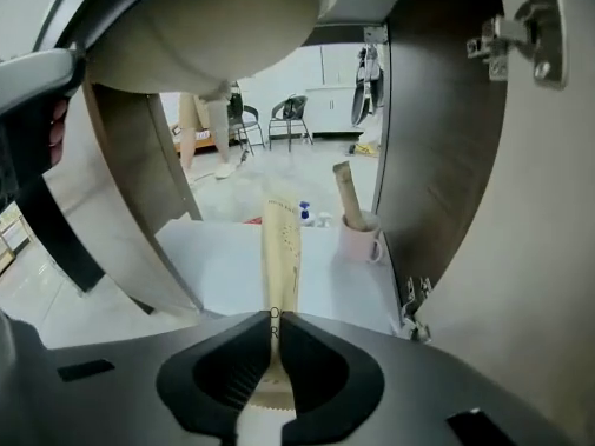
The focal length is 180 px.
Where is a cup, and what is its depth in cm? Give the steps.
Pixel: (361, 246)
Endpoints: (339, 237), (378, 237)
Size in the image = 378 − 339 = 39 px
Actual size ≈ 7.7 cm
Depth = focal length × actual size / size in the image = 180 × 7.7 / 39 = 35.5 cm
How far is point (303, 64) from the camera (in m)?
2.26
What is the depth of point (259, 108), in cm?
265.9
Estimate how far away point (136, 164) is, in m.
0.46
